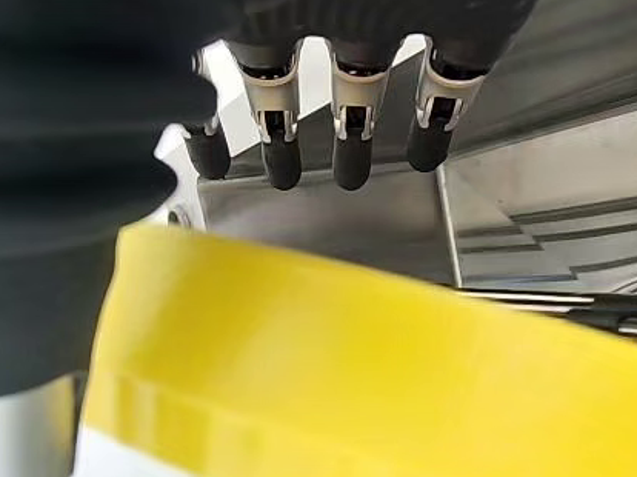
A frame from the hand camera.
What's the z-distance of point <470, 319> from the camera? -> Point <470, 319> sits about 0.091 metres away.
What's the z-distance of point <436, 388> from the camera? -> Point <436, 388> sits about 0.090 metres away.
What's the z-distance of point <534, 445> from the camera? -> Point <534, 445> sits about 0.085 metres away.
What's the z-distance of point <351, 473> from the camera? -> Point <351, 473> sits about 0.090 metres away.
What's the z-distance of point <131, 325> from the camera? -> Point <131, 325> sits about 0.109 metres away.
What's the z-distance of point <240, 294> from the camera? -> Point <240, 294> sits about 0.101 metres away.
